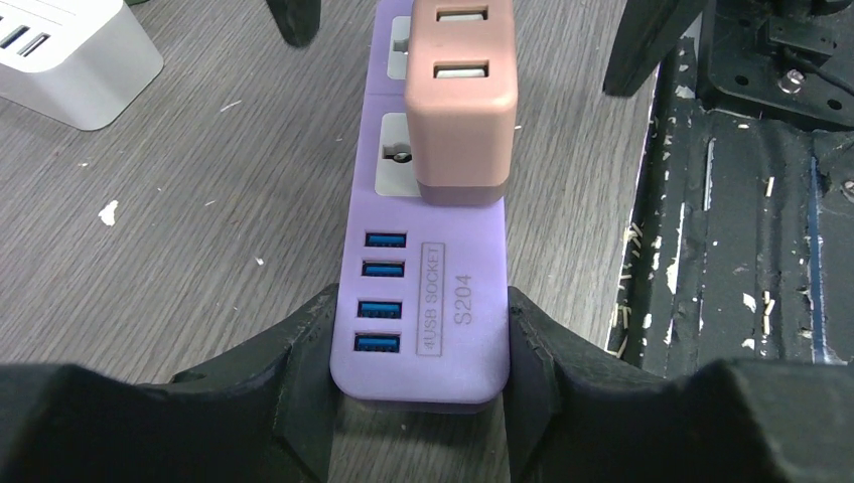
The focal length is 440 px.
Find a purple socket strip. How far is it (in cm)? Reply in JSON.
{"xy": [422, 334], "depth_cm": 11.8}
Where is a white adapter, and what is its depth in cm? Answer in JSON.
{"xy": [81, 60], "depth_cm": 16.0}
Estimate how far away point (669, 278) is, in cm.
16.3
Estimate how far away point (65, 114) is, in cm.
17.1
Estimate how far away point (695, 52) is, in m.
0.21
